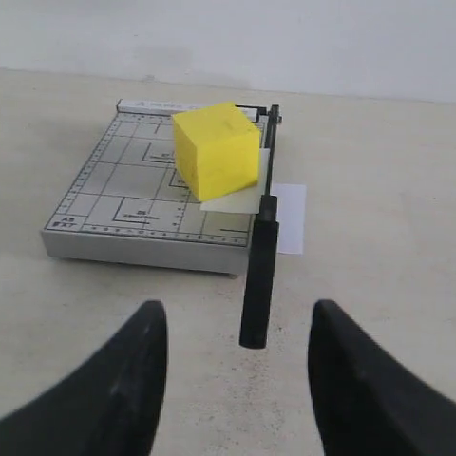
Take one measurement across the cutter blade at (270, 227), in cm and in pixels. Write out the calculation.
True span ≈ 1.9 cm
Edges: (254, 226), (279, 229)
Span in pixels = √((279 − 254)² + (229 − 226)²) = 25 px
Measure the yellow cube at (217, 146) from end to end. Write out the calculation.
True span ≈ 8.3 cm
Edges: (209, 106), (228, 194)
Span in pixels = √((228 − 209)² + (194 − 106)²) = 90 px
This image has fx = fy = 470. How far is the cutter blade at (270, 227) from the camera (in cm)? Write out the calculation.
Depth = focal length × true span / span in pixels = 470 × 1.9 / 25 = 35.7 cm
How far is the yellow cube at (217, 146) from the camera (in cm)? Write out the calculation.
Depth = focal length × true span / span in pixels = 470 × 8.3 / 90 = 43.3 cm
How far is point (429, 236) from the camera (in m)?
0.45
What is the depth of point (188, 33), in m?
0.65
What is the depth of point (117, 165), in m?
0.47
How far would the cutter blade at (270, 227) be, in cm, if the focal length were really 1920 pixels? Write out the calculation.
Depth = focal length × true span / span in pixels = 1920 × 1.9 / 25 = 145.9 cm
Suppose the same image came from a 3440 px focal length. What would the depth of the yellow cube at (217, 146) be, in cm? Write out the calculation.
Depth = focal length × true span / span in pixels = 3440 × 8.3 / 90 = 317.2 cm
